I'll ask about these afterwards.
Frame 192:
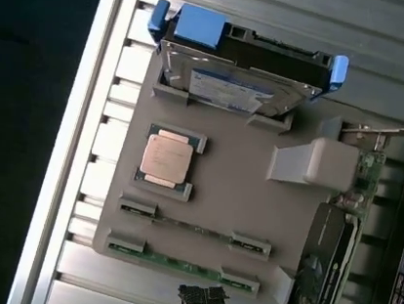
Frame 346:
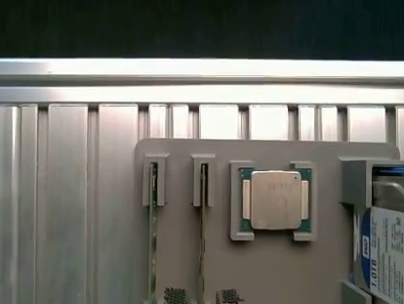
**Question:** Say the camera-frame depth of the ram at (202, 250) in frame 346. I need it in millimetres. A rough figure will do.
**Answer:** 282 millimetres

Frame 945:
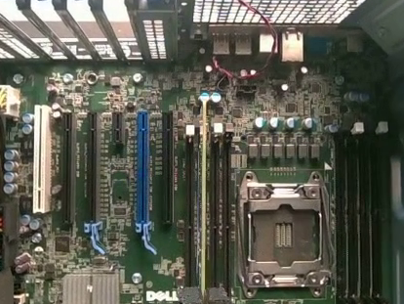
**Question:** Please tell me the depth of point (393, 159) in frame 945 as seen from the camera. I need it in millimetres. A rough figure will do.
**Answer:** 328 millimetres

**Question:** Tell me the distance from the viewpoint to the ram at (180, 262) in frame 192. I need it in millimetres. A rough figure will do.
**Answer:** 360 millimetres

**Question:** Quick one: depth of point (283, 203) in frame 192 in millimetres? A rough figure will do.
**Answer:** 373 millimetres

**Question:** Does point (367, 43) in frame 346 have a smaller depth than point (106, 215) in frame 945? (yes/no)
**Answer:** No

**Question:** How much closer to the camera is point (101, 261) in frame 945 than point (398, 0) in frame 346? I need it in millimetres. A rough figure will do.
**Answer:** 904 millimetres

